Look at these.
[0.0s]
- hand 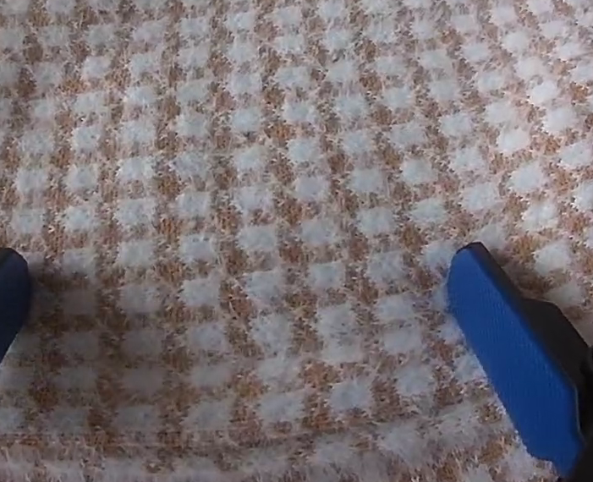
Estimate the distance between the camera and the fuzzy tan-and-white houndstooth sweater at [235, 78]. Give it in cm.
12.0
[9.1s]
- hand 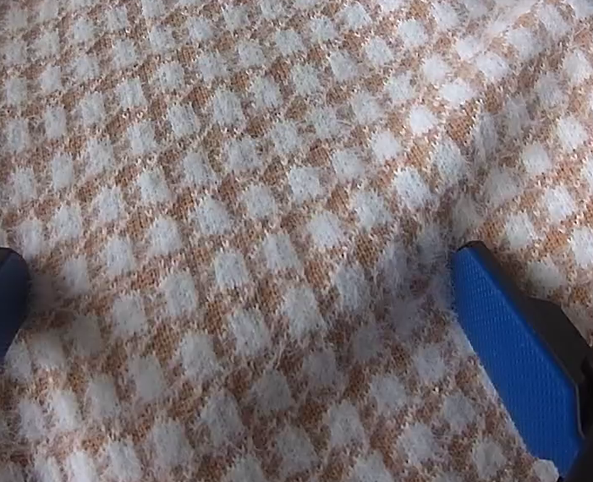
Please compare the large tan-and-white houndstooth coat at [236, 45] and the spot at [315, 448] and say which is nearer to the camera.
spot at [315, 448]
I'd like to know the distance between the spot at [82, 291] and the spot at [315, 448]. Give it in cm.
5.8
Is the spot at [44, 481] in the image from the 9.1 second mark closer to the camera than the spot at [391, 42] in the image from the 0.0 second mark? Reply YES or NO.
YES
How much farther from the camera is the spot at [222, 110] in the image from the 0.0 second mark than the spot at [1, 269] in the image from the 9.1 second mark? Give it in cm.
2.3
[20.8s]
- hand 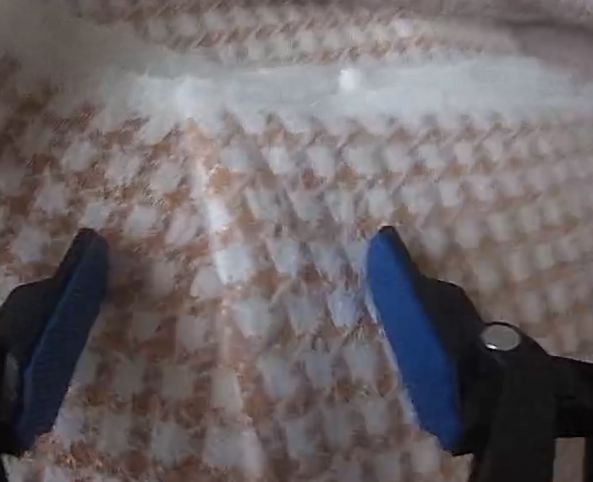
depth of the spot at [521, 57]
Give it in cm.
20.7
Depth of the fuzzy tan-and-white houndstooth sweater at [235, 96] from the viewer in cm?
13.8
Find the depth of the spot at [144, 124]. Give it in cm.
13.2
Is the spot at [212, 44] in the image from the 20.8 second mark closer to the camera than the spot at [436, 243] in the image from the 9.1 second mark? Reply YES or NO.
NO
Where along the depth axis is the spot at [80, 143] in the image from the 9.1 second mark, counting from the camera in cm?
11.4
